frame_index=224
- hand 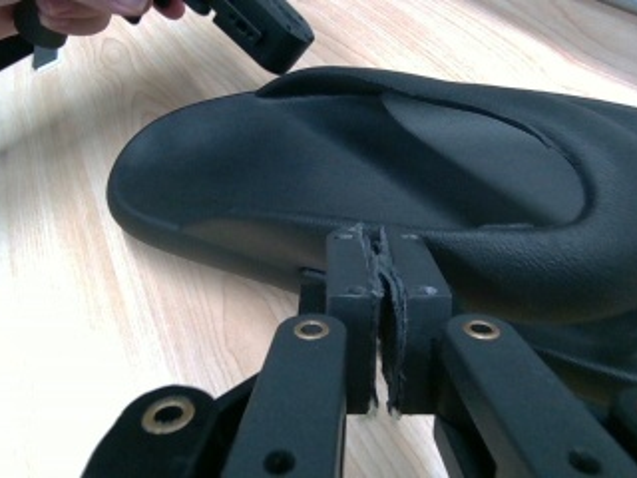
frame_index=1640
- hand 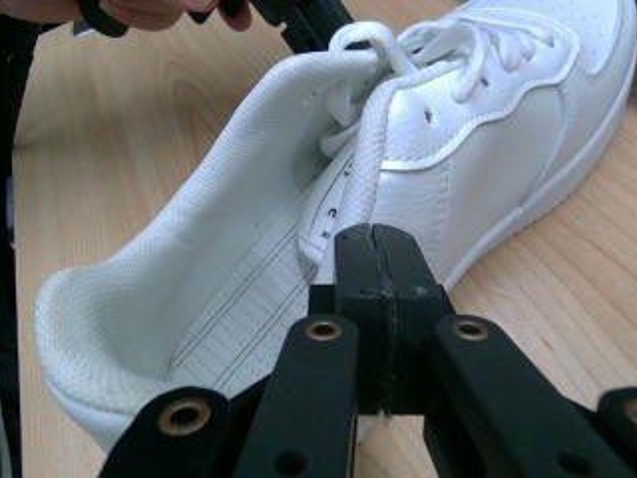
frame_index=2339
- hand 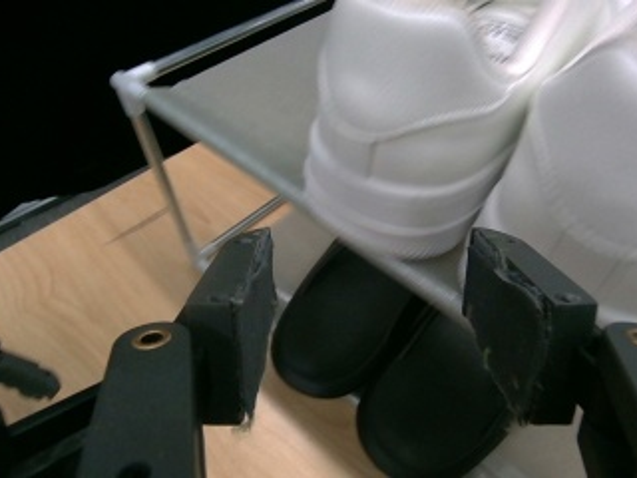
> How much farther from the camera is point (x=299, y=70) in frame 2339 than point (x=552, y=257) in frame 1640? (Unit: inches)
5.1 inches.
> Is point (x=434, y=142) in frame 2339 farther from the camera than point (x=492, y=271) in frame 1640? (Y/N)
N.
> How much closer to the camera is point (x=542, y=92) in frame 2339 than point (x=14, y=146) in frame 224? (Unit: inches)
6.5 inches.
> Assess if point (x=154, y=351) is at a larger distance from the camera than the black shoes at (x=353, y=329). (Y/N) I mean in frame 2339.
N.
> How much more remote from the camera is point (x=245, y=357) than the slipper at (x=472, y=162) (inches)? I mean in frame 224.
1.4 inches.
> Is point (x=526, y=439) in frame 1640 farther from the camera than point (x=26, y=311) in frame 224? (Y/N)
N.
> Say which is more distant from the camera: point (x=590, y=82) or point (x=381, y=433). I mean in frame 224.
Point (x=590, y=82).
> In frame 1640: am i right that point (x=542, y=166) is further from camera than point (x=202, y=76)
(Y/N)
N.
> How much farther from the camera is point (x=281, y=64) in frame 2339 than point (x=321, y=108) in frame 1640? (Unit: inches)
5.9 inches.
